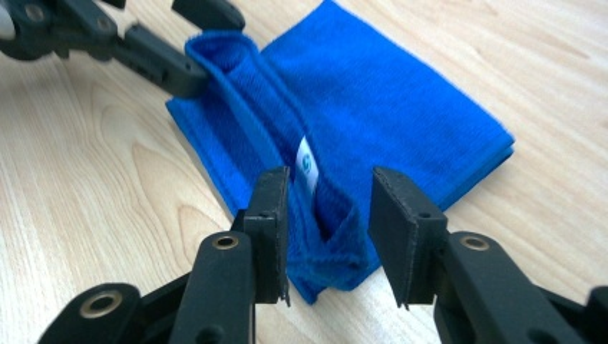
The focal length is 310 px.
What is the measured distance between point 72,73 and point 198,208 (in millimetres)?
158

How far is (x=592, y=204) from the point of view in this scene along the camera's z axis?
0.527 ft

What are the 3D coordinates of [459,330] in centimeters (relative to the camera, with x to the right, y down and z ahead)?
(3.1, 3.1, 6.1)

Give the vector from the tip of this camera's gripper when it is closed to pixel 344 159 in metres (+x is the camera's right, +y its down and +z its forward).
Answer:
(0.013, -0.013, 0.051)

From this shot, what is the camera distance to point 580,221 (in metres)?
0.156

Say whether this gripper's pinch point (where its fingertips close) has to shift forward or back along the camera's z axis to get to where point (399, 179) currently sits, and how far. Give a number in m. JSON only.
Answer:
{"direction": "back", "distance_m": 0.026}

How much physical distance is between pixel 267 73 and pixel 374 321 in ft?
0.434

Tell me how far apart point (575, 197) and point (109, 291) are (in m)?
0.209

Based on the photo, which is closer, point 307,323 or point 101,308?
point 101,308

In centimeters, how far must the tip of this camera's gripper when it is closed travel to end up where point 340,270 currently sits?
4.0

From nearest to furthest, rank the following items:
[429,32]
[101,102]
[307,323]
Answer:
[307,323], [101,102], [429,32]

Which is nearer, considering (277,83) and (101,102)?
(277,83)

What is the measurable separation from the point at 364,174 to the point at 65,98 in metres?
0.210

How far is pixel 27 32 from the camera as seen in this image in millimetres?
122

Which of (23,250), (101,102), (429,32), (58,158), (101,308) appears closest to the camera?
(101,308)

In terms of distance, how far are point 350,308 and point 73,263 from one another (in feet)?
0.446

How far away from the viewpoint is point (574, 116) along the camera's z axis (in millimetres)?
192

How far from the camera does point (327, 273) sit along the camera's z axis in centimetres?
12.9

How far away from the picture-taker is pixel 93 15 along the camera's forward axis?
5.11 inches

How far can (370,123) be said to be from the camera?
0.171 meters

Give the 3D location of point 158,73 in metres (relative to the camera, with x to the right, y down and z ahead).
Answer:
(-0.069, -0.046, 0.147)

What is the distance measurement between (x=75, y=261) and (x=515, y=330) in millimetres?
181

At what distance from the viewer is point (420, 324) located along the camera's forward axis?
0.438ft

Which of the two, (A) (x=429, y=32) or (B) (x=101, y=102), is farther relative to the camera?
(A) (x=429, y=32)

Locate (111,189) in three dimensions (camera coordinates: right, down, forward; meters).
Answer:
(-0.108, 0.010, 0.174)

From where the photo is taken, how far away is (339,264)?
0.422 feet

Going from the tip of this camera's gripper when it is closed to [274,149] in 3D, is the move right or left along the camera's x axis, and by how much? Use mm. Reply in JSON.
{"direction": "left", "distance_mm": 23}
